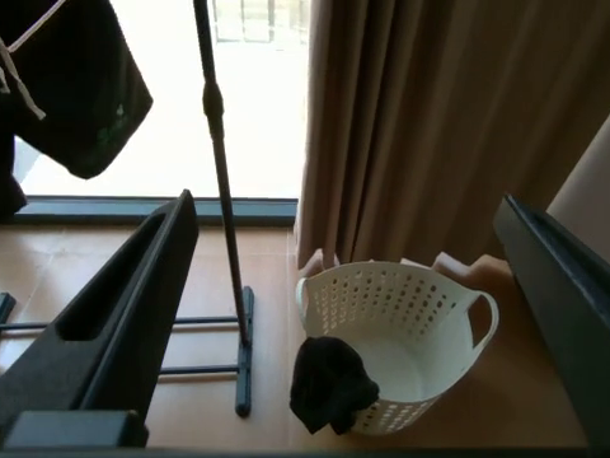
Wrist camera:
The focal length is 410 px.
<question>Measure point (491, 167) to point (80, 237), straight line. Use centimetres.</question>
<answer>138.4</answer>
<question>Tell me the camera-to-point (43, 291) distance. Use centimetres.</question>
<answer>132.1</answer>
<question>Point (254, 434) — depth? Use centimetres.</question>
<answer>107.1</answer>
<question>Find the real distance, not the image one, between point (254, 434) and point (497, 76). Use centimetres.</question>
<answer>107.0</answer>
